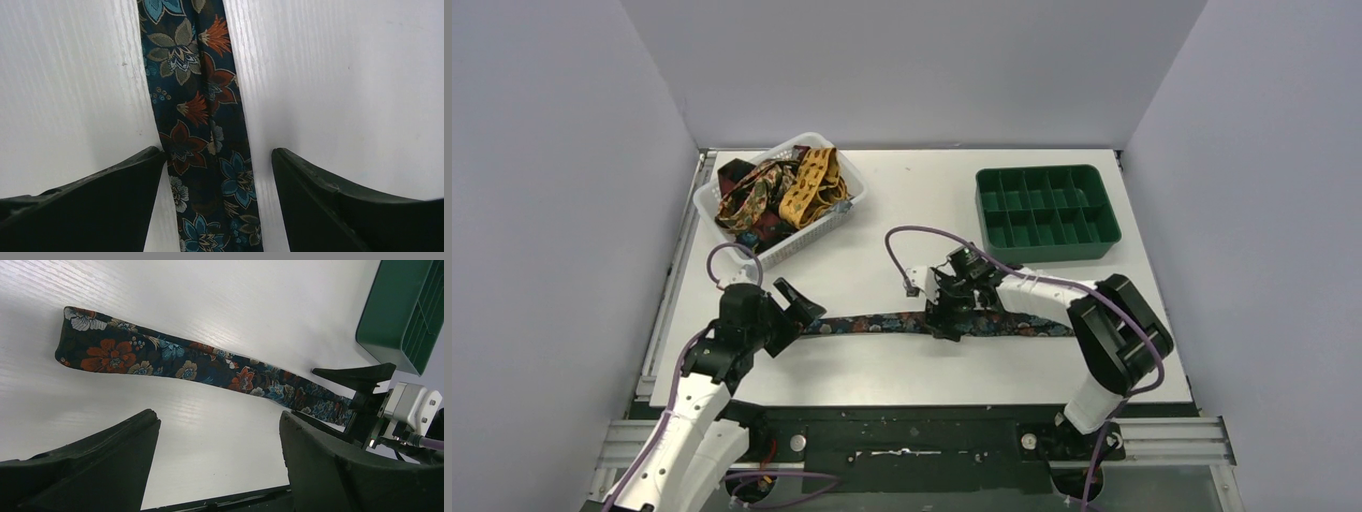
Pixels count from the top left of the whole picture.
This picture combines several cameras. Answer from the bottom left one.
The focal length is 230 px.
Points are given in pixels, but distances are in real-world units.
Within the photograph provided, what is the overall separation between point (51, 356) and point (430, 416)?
346 mm

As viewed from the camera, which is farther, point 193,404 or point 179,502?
point 179,502

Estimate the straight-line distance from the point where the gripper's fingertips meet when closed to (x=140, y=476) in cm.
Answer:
5.8

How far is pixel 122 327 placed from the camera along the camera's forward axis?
17.2 centimetres

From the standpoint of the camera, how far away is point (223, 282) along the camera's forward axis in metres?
0.230

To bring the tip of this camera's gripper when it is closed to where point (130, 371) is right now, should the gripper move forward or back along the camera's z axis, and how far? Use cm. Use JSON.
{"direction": "forward", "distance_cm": 3.2}

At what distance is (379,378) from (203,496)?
282mm

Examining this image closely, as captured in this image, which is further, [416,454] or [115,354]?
[416,454]

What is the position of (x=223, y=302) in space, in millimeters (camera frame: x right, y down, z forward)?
(-2, -90, 237)

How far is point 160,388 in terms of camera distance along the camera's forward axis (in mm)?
218

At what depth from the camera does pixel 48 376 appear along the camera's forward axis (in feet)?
0.521

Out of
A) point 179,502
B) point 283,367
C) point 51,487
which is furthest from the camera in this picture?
point 283,367

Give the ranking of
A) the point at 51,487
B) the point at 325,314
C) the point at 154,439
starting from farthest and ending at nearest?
the point at 325,314
the point at 154,439
the point at 51,487

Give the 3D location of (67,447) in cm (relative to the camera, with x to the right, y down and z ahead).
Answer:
(-6.0, 2.2, 8.5)

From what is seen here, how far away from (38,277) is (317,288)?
1.090 feet

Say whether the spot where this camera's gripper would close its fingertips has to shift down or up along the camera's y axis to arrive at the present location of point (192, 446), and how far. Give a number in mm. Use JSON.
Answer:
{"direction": "down", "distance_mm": 50}

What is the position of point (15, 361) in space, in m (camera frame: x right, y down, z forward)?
(-0.136, -0.017, 0.146)

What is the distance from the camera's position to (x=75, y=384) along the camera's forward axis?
17.1 cm

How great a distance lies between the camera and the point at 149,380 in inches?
8.19

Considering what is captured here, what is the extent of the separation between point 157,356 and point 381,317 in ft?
1.448

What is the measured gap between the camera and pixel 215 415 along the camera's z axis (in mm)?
274

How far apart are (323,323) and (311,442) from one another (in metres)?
0.337

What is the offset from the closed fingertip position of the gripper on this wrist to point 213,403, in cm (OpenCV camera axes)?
(-1.0, 0.0, 11.6)

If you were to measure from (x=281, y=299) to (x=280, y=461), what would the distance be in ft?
0.897

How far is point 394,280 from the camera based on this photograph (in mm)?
424

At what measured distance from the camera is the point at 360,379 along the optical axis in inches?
12.60

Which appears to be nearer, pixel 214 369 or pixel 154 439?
pixel 154 439
